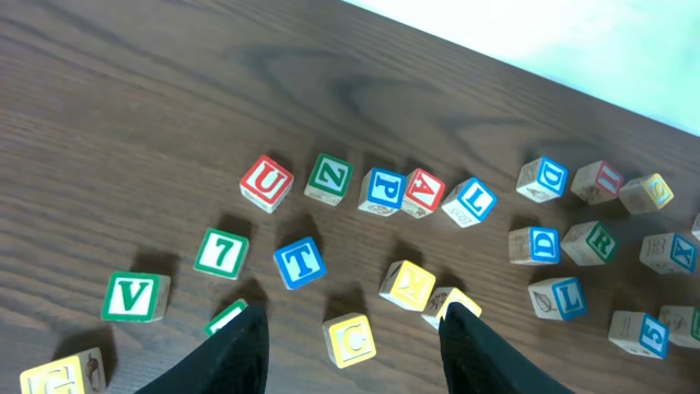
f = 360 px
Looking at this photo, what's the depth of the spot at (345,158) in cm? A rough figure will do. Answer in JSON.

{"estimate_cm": 32}

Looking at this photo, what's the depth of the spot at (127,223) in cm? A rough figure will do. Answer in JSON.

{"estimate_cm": 27}

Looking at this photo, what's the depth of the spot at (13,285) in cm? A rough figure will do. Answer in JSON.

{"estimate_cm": 24}

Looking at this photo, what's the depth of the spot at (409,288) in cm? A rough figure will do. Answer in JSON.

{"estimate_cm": 27}

